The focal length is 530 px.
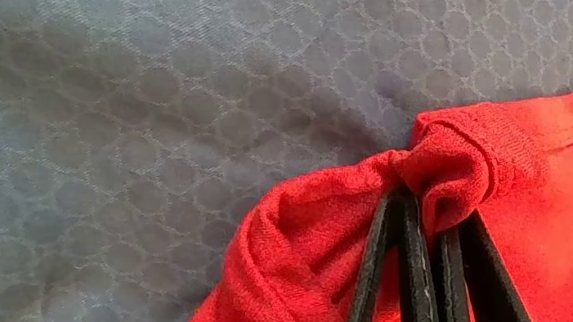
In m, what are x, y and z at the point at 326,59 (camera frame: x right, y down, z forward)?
(0.009, -0.021, 0.116)

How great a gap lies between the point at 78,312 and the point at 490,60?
106mm

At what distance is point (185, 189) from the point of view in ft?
0.362

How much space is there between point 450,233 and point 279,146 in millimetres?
40

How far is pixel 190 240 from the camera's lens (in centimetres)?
11.1

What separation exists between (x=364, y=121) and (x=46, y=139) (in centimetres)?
6.2

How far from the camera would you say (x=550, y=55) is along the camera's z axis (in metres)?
0.132

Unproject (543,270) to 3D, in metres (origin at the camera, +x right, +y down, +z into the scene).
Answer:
(0.063, 0.027, 0.122)

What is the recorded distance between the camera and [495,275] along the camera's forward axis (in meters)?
0.090

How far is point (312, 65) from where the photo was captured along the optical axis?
0.378 feet

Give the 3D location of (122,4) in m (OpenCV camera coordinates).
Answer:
(-0.029, -0.027, 0.104)

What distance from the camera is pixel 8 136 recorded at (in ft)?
0.332

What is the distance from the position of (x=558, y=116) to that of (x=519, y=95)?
11 mm

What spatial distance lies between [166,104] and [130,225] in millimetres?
24

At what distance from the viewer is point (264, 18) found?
0.366 feet

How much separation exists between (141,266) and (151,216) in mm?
10

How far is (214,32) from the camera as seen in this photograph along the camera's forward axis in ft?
0.358

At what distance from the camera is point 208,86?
110 mm
